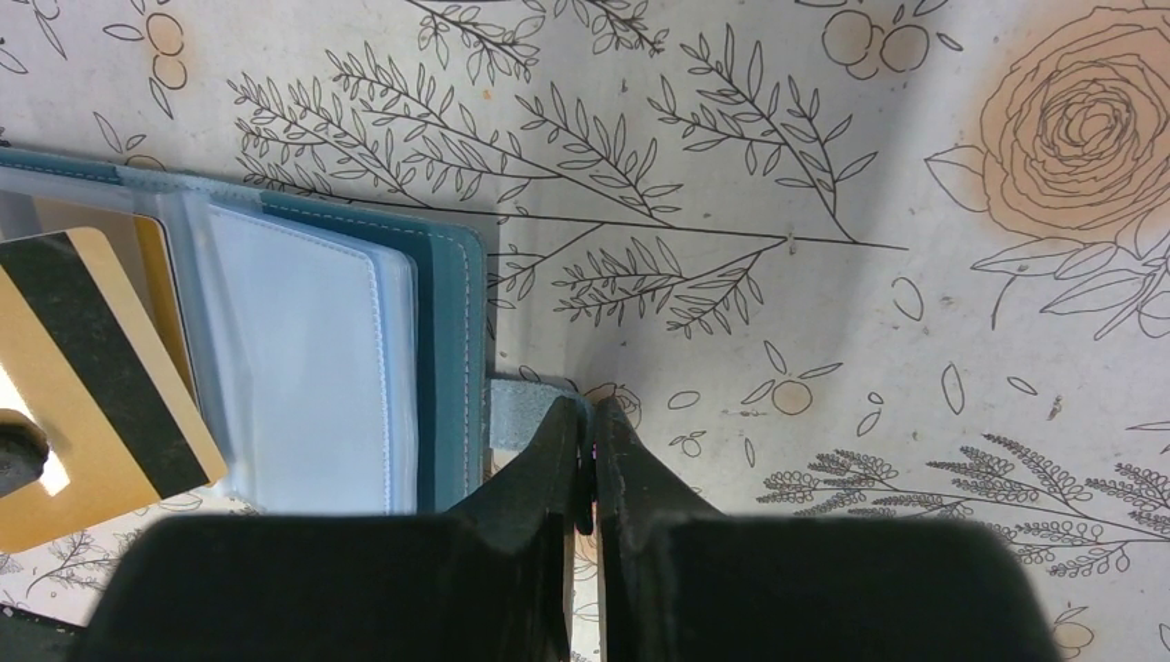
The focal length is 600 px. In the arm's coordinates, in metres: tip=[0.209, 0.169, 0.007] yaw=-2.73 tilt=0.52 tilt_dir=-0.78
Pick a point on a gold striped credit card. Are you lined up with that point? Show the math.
Gold striped credit card: pixel (91, 379)
Where the gripper would land: (591, 401)
Gap right in the picture ≈ -0.119 m
Gap up in the picture ≈ 0.010 m
Picture right, in the arm's axes = (cos(yaw), sin(yaw)) = (cos(-2.73), sin(-2.73)) = (-0.916, -0.400)
Picture up, in the arm's axes = (-sin(yaw), cos(yaw)) = (0.400, -0.916)
Move = gap right × picture right + gap up × picture up = -0.119 × (-0.916, -0.400) + 0.010 × (0.400, -0.916) = (0.113, 0.038) m
Goal = tip + move = (0.209, 0.169) + (0.113, 0.038) = (0.322, 0.207) m
Length of the move = √(0.113² + 0.038²) = 0.119 m
Lined up (within 0.02 m)? 0.119 ≥ 0.02, so no
